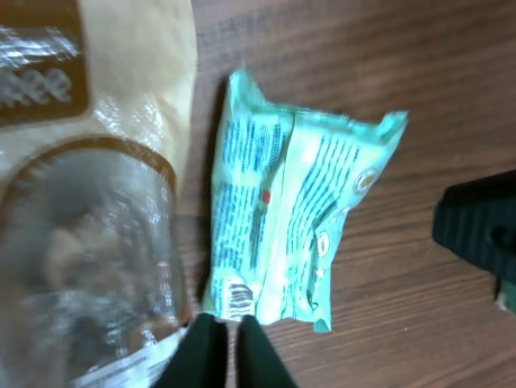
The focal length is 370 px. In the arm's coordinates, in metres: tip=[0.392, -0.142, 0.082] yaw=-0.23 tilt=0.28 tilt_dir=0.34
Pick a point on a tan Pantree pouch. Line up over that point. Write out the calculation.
Tan Pantree pouch: pixel (27, 91)
Going straight down, the gripper lands at: (179, 217)
Offset right in the picture ≈ -0.055 m
Offset up in the picture ≈ 0.059 m
Picture right, in the arm's axes = (cos(yaw), sin(yaw)) = (cos(-0.23), sin(-0.23)) = (0.974, -0.228)
Picture up, in the arm's axes = (-sin(yaw), cos(yaw)) = (0.228, 0.974)
Move = offset right × picture right + offset up × picture up = -0.055 × (0.974, -0.228) + 0.059 × (0.228, 0.974) = (-0.040, 0.070) m
Target = tip + move = (0.392, -0.142) + (-0.040, 0.070) = (0.352, -0.072) m
Distance to move = √((-0.040)² + 0.070²) = 0.081 m
Lined up to begin with (within 0.02 m)? 0.081 ≥ 0.02, so no
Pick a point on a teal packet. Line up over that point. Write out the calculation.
Teal packet: pixel (300, 159)
Going straight down, the gripper lands at: (179, 217)
Offset right in the picture ≈ 0.043 m
Offset up in the picture ≈ 0.035 m
Picture right, in the arm's axes = (cos(yaw), sin(yaw)) = (cos(-0.23), sin(-0.23)) = (0.974, -0.228)
Picture up, in the arm's axes = (-sin(yaw), cos(yaw)) = (0.228, 0.974)
Move = offset right × picture right + offset up × picture up = 0.043 × (0.974, -0.228) + 0.035 × (0.228, 0.974) = (0.050, 0.024) m
Target = tip + move = (0.392, -0.142) + (0.050, 0.024) = (0.442, -0.118) m
Distance to move = √(0.050² + 0.024²) = 0.055 m
Lined up to begin with (within 0.02 m)? 0.055 ≥ 0.02, so no
